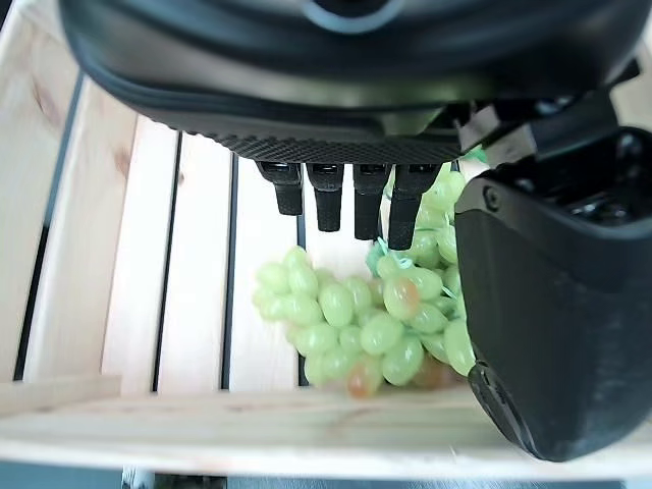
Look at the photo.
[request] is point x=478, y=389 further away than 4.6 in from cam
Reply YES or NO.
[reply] NO.
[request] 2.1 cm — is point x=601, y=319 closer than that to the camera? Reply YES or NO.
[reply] NO.
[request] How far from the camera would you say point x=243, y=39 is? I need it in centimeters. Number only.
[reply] 4.2
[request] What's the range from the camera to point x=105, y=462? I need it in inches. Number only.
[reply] 5.6
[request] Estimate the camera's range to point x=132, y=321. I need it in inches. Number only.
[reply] 11.7
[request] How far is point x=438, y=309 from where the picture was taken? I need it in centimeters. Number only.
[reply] 18.8
